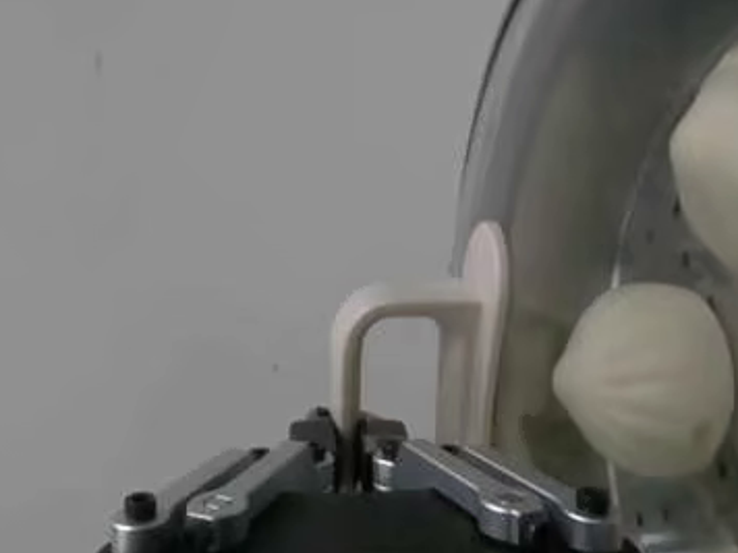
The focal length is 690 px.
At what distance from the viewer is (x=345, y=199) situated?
1.686 feet

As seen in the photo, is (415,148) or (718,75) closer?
(718,75)

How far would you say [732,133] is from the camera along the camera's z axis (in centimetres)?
19.3

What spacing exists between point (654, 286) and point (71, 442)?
0.44 m

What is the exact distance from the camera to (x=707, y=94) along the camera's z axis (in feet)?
0.72

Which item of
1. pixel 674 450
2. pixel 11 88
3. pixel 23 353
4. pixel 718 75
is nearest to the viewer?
pixel 718 75

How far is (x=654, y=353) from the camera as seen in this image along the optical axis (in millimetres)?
261

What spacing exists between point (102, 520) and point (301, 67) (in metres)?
0.39

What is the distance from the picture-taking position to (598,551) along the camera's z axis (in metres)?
0.16

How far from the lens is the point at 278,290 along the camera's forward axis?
0.52m

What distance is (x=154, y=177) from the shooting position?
497 millimetres

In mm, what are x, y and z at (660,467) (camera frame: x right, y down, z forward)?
(109, 72, 270)

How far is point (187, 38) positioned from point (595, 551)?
1.440ft

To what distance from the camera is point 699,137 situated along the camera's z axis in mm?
200

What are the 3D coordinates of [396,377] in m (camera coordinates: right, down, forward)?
(0.020, 0.079, 0.543)

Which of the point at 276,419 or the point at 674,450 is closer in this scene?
the point at 674,450

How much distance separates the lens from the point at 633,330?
0.27 metres

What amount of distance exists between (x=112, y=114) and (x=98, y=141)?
0.075ft

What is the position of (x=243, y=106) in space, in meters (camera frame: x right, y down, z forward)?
(-0.093, -0.125, 0.495)

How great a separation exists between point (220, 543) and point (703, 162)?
16.3 centimetres

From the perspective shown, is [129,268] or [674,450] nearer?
[674,450]

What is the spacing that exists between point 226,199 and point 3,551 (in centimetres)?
34.4

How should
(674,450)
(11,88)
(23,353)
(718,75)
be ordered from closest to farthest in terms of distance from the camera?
(718,75)
(674,450)
(11,88)
(23,353)
